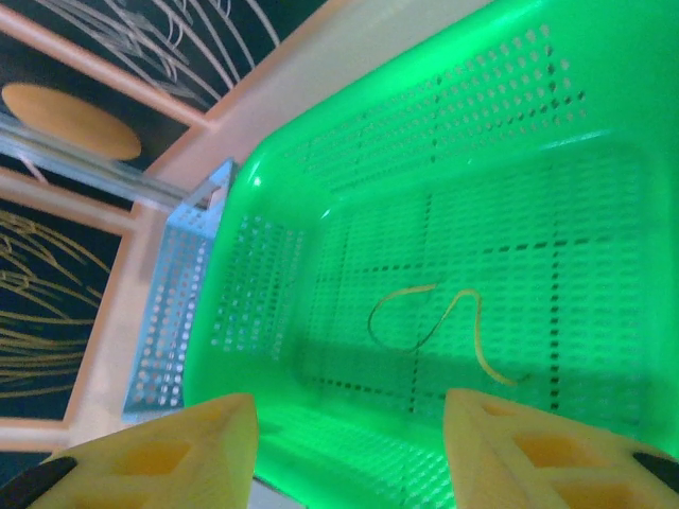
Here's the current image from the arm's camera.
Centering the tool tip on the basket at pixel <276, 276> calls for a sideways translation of 6.6 centimetres to the left.
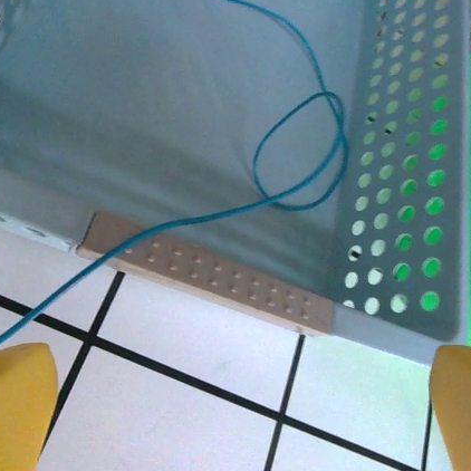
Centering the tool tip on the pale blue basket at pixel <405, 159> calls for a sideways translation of 8.7 centimetres to the right.
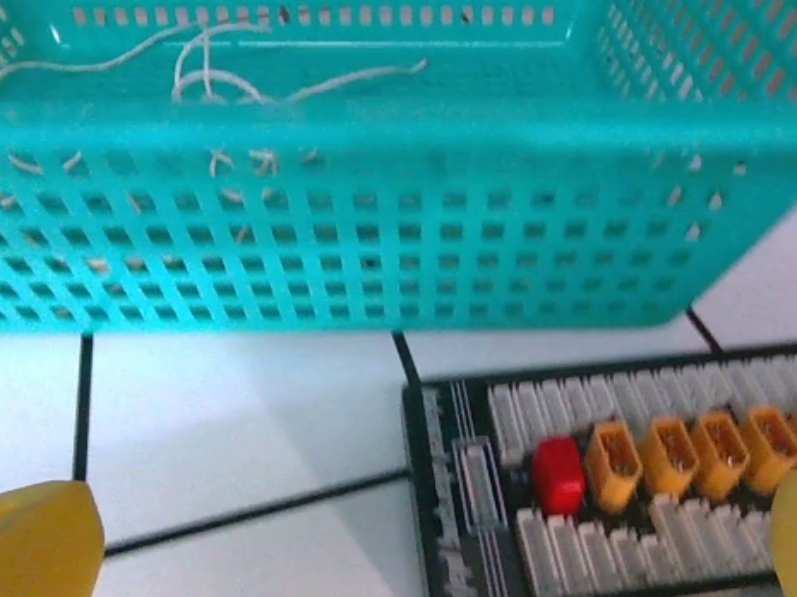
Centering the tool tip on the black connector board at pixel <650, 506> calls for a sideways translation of 5.5 centimetres to the right.
